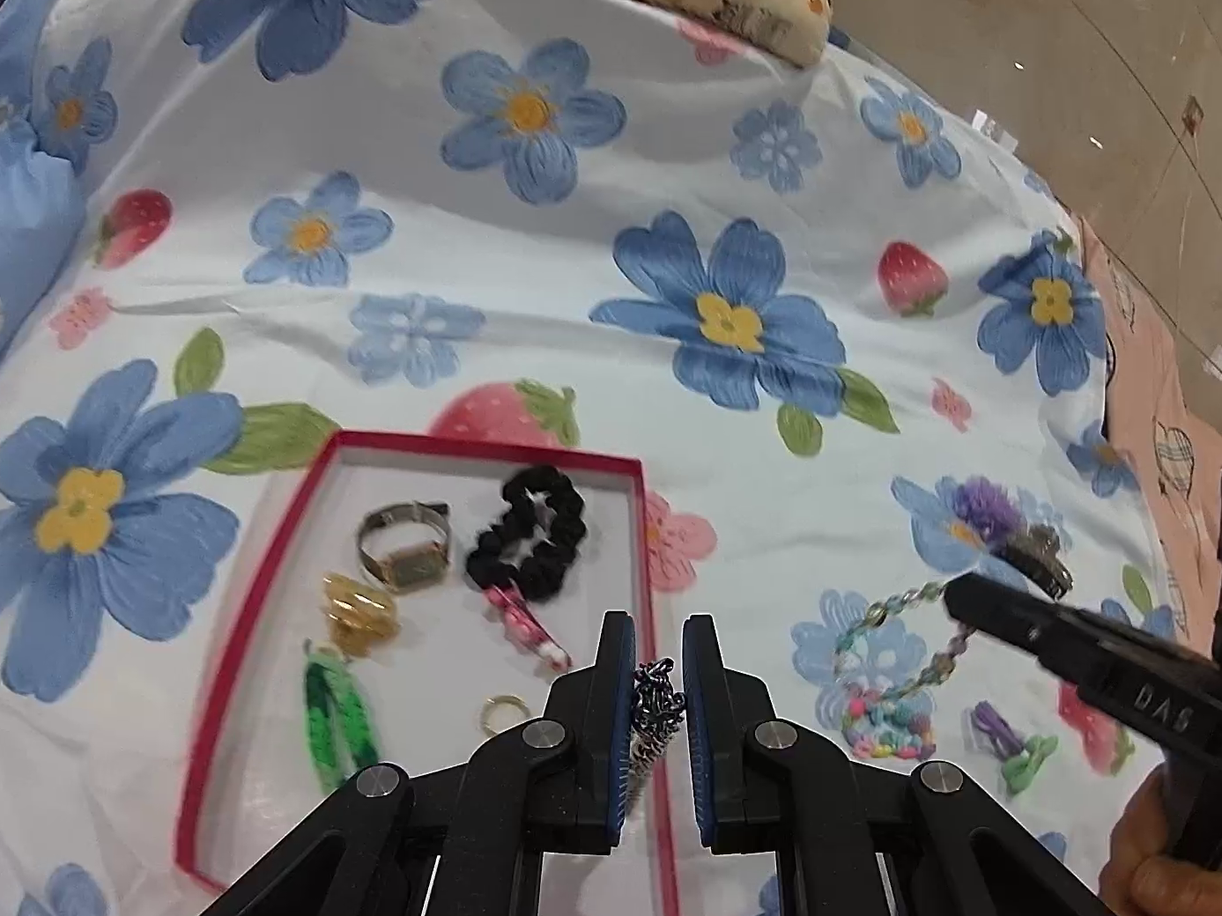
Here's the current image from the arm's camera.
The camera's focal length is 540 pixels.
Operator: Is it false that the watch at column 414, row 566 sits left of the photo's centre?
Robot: no
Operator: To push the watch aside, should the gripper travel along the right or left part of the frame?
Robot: left
